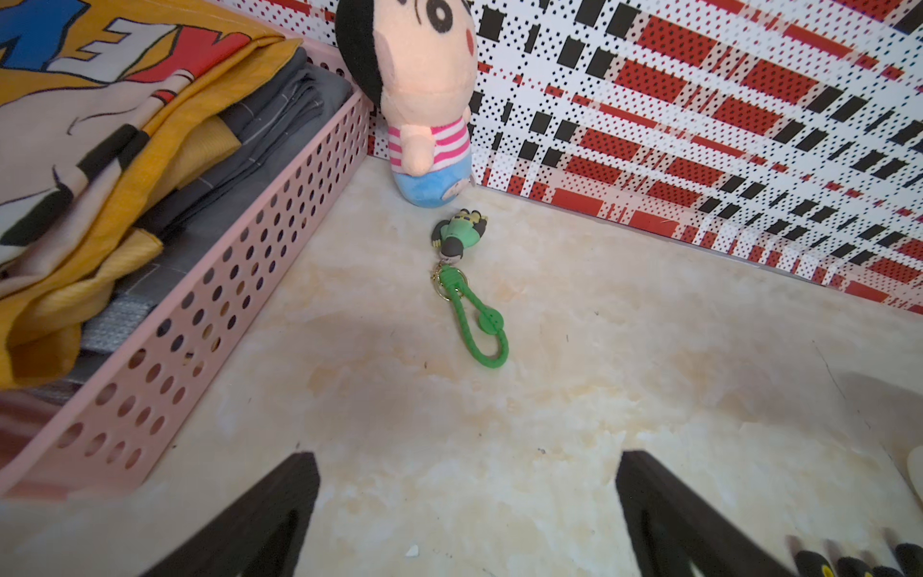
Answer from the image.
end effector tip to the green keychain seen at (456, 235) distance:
22 centimeters.
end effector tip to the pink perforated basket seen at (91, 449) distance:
15 centimeters.
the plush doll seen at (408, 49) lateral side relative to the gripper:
Left.
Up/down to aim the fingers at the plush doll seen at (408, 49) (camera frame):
Up.
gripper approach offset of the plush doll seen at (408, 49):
19 centimeters.
